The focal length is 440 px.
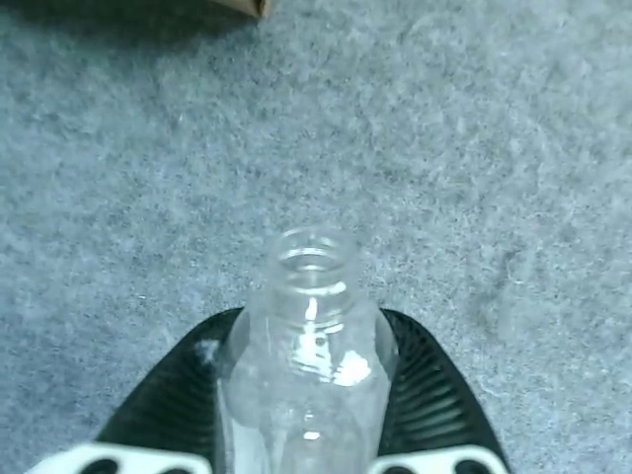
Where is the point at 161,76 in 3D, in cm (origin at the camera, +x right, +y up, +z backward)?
(-6.0, 5.8, -16.1)

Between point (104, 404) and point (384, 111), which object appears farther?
point (104, 404)

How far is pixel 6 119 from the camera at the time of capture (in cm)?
16.1

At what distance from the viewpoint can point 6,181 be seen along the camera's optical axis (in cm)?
16.7

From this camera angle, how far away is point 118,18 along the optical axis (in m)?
0.155

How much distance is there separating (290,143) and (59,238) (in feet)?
0.321

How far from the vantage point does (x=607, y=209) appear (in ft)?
0.616

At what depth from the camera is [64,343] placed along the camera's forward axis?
0.188 m

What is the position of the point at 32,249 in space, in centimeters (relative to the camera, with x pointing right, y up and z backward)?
(-11.6, -0.5, -17.6)

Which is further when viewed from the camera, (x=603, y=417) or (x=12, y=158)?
(x=603, y=417)

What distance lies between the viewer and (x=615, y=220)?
0.622ft

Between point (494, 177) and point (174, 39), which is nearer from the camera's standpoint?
point (174, 39)

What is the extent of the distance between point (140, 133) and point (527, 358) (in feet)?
0.629

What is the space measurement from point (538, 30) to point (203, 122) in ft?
0.423

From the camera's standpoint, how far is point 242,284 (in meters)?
0.186

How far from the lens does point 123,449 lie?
0.242 feet

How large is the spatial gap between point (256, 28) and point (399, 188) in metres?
0.079

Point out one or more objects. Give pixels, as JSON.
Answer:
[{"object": "clear bottle", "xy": [308, 297]}]
